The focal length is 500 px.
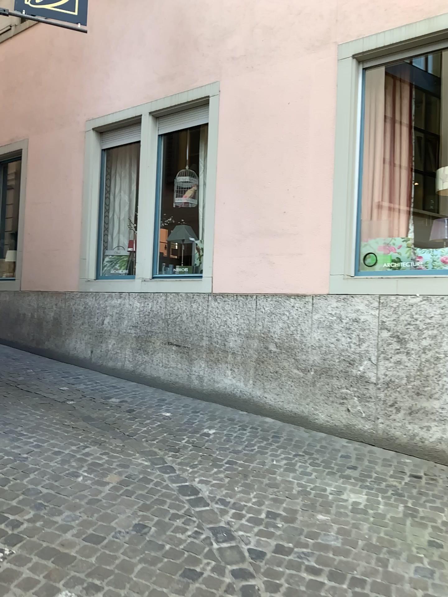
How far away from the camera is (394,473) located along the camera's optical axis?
11.7ft

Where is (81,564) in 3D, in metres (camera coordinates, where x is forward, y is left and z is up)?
(2.21, 0.64, -1.19)

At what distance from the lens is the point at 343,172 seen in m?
4.53

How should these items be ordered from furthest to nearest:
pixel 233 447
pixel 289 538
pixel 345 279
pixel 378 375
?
1. pixel 345 279
2. pixel 378 375
3. pixel 233 447
4. pixel 289 538

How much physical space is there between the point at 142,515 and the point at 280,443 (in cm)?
167

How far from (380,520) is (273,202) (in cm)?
310

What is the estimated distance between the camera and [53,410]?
14.4 ft

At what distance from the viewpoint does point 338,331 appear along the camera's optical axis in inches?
176

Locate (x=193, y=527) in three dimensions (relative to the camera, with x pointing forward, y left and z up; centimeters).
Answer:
(262, 17, -122)

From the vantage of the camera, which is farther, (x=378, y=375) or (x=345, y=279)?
(x=345, y=279)

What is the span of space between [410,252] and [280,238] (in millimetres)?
1222

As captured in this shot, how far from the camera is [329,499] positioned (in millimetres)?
3062

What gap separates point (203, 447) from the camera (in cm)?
385

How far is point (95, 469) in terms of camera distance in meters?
3.24

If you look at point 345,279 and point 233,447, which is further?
point 345,279

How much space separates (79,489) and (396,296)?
2.89 m

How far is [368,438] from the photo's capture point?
13.8 ft

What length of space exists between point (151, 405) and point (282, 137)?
2937 mm

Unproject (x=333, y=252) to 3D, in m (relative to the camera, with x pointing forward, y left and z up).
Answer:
(4.56, -1.00, 0.41)

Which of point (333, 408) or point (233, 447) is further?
point (333, 408)

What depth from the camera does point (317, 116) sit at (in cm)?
470

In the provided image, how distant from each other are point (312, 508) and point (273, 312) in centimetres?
221

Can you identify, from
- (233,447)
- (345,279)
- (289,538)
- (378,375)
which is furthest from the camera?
(345,279)
